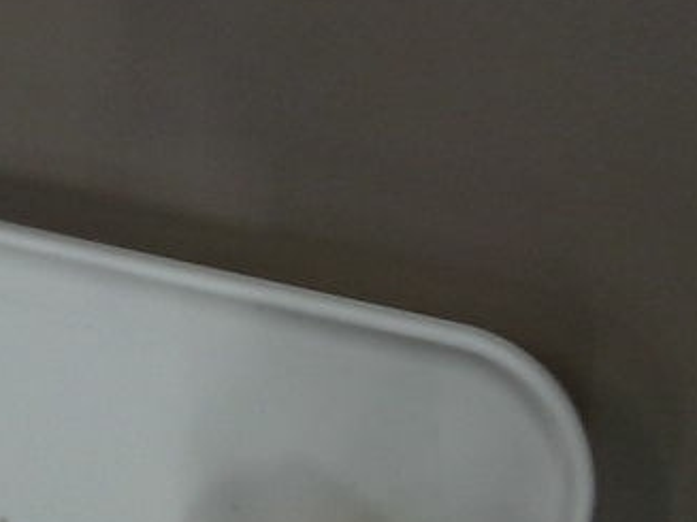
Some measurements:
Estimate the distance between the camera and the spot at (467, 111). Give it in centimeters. 20.6
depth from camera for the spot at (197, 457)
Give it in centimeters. 25.1
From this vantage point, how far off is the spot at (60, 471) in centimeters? 26.6
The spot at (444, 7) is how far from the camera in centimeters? 20.1
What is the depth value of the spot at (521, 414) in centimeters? 21.8
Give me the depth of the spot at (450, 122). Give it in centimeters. 20.8
